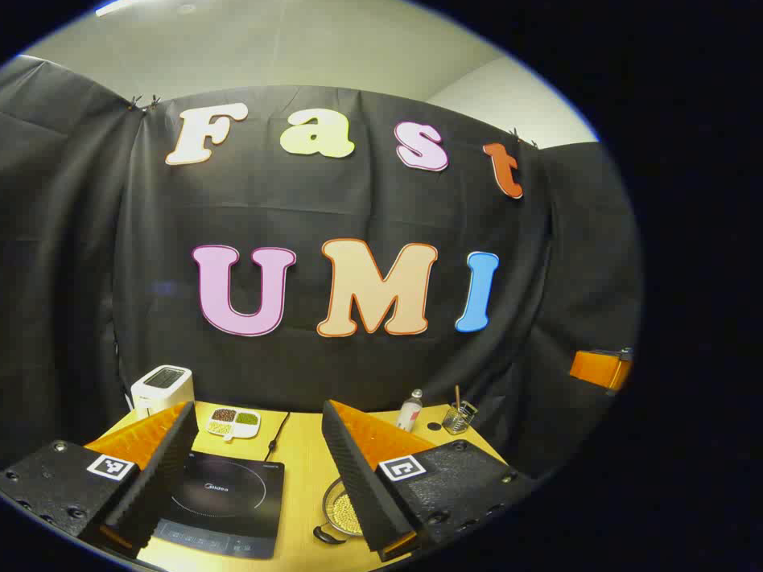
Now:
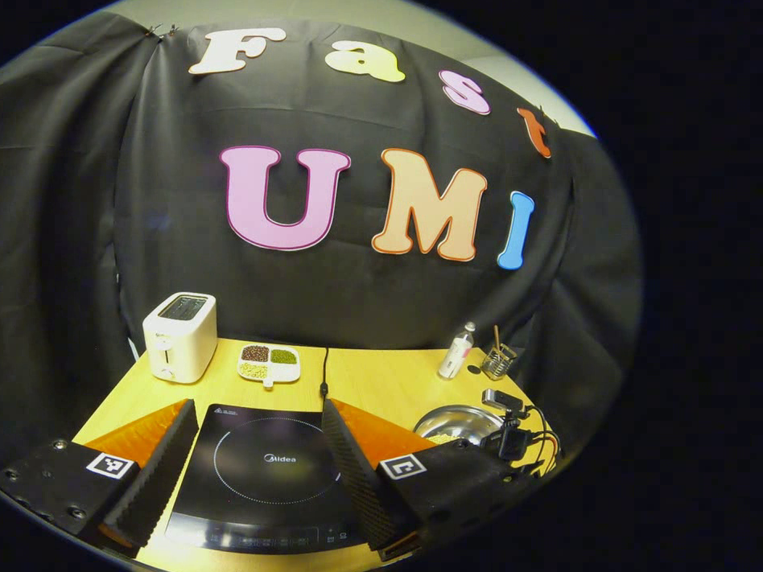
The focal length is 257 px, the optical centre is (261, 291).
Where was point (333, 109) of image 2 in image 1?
[285, 203]
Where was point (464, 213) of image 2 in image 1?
[412, 289]
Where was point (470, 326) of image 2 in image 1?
[417, 393]
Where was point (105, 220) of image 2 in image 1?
[105, 302]
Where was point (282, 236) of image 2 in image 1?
[243, 324]
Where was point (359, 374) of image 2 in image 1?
[312, 433]
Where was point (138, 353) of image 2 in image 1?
[131, 407]
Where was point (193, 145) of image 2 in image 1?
[172, 236]
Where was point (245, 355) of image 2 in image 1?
[215, 415]
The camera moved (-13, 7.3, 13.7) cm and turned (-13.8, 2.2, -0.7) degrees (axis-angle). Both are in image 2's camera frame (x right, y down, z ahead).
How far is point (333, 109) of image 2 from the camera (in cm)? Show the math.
Same point in image 1: (285, 203)
Lens distortion: too large to triangulate
Estimated depth ≈ 45.6 cm
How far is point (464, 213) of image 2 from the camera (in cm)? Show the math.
Same point in image 1: (412, 289)
Lens distortion: too large to triangulate
Estimated depth ≈ 49.1 cm
